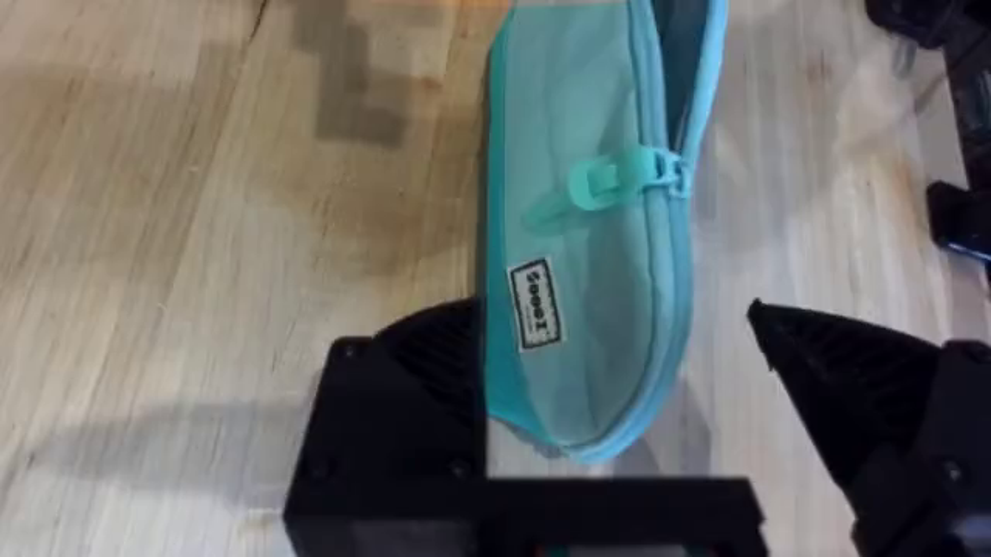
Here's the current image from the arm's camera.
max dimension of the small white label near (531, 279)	3cm.
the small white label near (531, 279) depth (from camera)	21cm.
